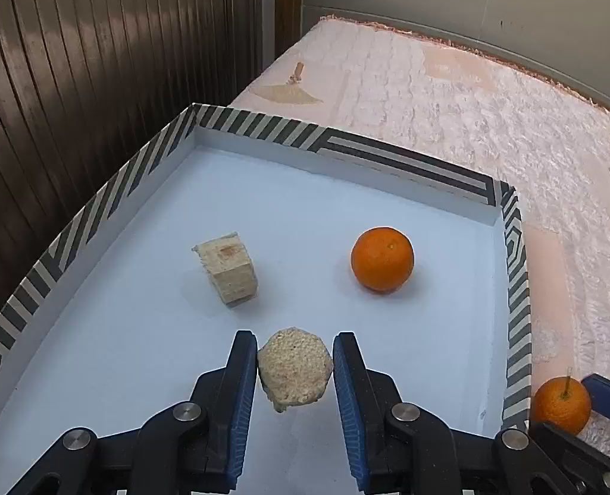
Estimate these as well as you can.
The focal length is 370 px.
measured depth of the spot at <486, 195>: 21.2 cm
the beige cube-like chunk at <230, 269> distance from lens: 15.7 cm
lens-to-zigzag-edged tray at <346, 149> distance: 22.7 cm
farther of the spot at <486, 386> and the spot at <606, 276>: the spot at <606, 276>
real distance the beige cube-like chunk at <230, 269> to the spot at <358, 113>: 21.9 cm
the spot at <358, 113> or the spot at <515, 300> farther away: the spot at <358, 113>
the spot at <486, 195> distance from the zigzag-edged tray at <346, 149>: 9.5 cm
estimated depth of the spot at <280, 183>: 23.5 cm
